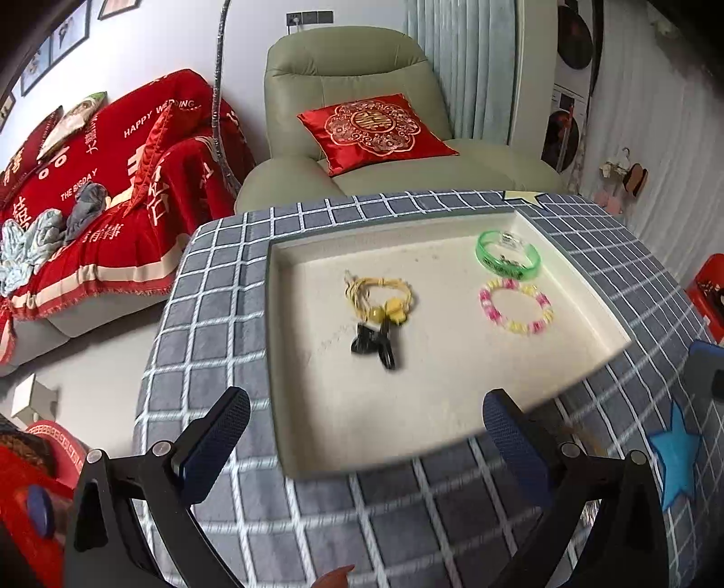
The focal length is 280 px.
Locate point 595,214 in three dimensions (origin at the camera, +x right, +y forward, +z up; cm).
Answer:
(45.4, 38.7, 18.8)

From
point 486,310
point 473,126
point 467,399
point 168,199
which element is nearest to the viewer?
point 467,399

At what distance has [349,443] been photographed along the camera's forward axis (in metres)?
0.159

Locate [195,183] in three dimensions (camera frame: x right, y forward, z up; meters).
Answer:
(-0.458, 0.597, 0.339)

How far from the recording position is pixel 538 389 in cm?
17.4

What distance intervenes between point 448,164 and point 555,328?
26.15 inches

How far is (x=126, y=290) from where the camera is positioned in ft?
2.228

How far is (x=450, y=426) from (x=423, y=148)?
0.836m

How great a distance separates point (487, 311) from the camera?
22.3 centimetres

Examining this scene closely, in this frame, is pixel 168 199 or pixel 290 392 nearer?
pixel 290 392

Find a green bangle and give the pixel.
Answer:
(508, 258)

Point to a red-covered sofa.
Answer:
[113,158]

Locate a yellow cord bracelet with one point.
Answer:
(380,293)

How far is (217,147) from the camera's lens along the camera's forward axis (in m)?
0.591

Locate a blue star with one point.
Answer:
(677, 452)

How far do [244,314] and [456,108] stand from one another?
1.316 m

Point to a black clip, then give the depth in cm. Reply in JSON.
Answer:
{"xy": [375, 344], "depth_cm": 19.9}

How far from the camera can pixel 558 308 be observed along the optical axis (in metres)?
0.227

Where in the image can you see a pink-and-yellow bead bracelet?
(515, 306)

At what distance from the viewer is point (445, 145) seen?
789mm

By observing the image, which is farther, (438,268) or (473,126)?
(473,126)

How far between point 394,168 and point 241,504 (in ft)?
2.563

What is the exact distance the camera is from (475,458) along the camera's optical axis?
14.9 centimetres
